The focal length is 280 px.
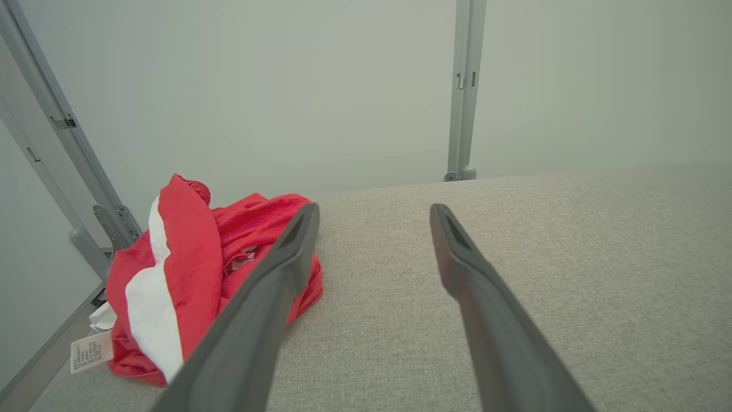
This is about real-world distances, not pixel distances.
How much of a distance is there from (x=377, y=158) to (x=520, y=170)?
0.43 m

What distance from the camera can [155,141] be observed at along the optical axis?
2.349ft

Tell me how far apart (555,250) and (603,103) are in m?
0.67

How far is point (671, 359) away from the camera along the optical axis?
0.671ft

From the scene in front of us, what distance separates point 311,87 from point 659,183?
692mm

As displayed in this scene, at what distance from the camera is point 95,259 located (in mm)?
709

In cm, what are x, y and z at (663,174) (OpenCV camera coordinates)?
(50.5, -3.9, 45.5)

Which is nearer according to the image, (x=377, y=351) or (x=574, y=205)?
(x=377, y=351)

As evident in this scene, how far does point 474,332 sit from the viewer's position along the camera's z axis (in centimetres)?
6.9

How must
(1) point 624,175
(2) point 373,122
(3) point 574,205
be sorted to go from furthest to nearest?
(2) point 373,122, (1) point 624,175, (3) point 574,205

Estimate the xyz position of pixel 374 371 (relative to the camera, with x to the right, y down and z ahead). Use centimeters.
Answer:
(0.7, 13.9, 22.1)

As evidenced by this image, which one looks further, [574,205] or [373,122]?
[373,122]

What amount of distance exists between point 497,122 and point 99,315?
0.85m

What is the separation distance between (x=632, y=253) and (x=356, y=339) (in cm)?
31.1

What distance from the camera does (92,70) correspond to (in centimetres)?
62.2

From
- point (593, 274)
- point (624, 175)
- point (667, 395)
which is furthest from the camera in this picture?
point (624, 175)

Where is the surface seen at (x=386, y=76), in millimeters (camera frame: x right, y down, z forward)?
(48, -291, 669)

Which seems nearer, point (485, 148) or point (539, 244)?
point (539, 244)

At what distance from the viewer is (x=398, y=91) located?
27.08 inches

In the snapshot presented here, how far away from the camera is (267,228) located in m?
0.29

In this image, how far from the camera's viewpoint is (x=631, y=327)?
0.747ft

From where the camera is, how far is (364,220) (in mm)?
394

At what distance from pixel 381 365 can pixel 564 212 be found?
1.037 feet
